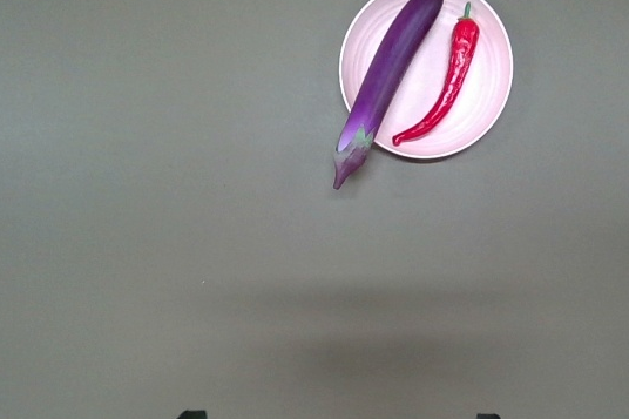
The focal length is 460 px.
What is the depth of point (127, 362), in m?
0.60
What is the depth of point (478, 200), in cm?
55.7
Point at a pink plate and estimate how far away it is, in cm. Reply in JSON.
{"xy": [484, 93], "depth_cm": 53.3}
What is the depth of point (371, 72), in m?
0.50
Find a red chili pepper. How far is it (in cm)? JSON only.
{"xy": [466, 31], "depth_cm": 50.2}
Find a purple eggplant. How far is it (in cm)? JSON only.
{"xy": [411, 25], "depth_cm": 49.2}
